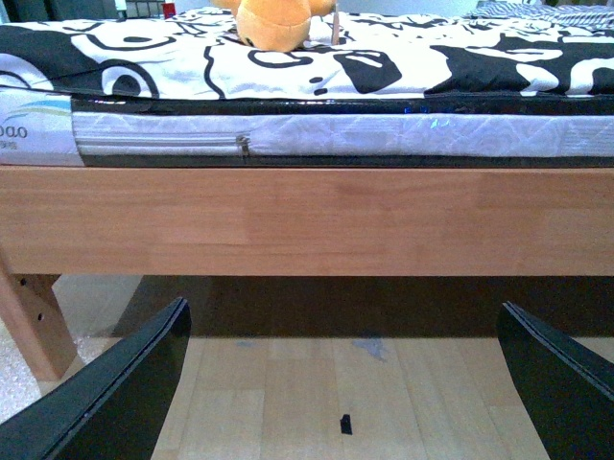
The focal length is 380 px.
How much distance separates the camera from the small dark scrap near [345, 423]? 24.3 inches
Is the bed leg near [34, 321] more distant from the camera than 16 inches? Yes or no? yes
distance from camera to the spot at [68, 176]? 18.7 inches
Give me the depth of the spot at [258, 360]. 29.1 inches
Is the spot at [318, 346] at less than 13 inches from the camera? Yes or no? no
what is distance of the spot at [326, 198] to the camera 19.6 inches
Tell me how far into the scene the spot at [221, 126] sits, measured from the camera. 17.8 inches
